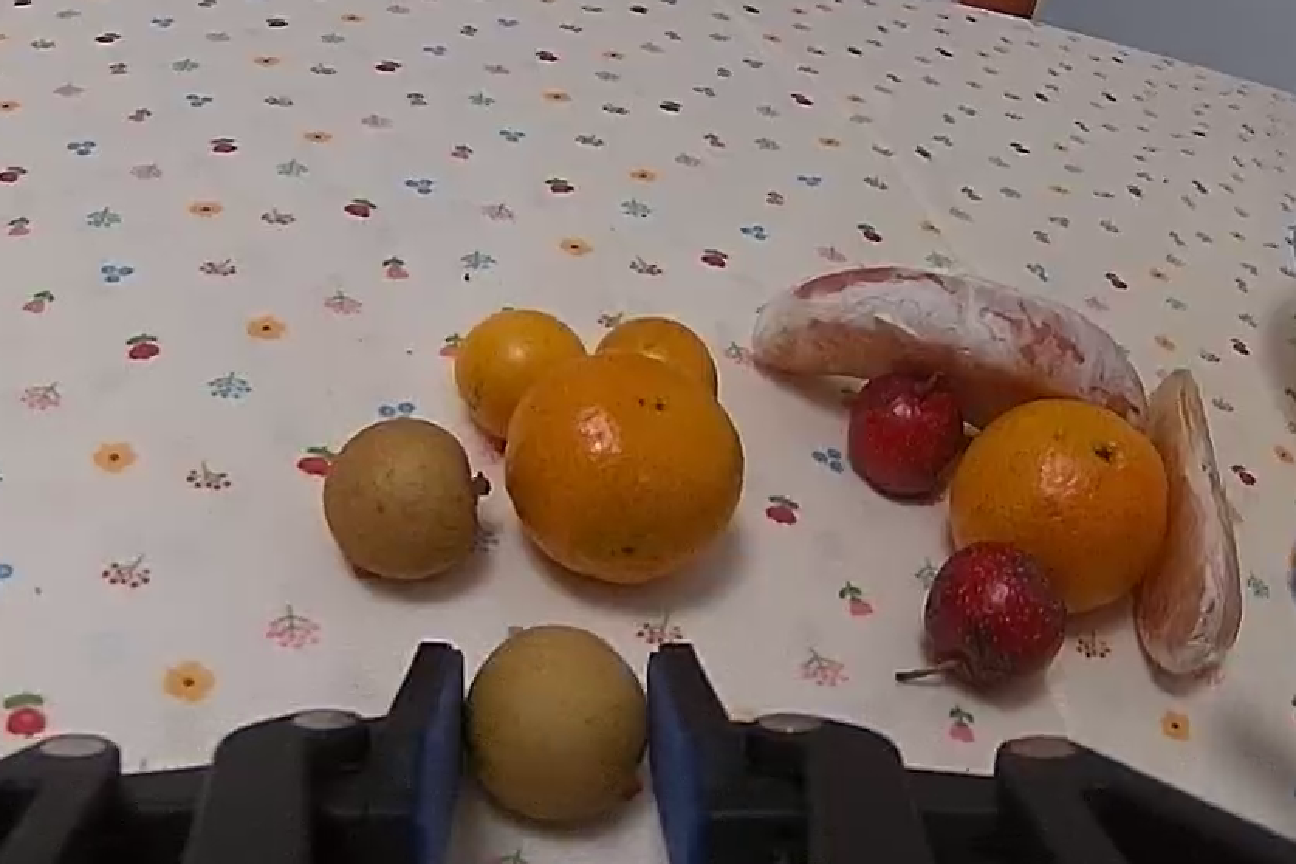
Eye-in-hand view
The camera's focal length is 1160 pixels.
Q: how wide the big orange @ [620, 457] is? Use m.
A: 0.039m
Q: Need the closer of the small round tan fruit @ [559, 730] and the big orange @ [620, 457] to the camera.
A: the small round tan fruit
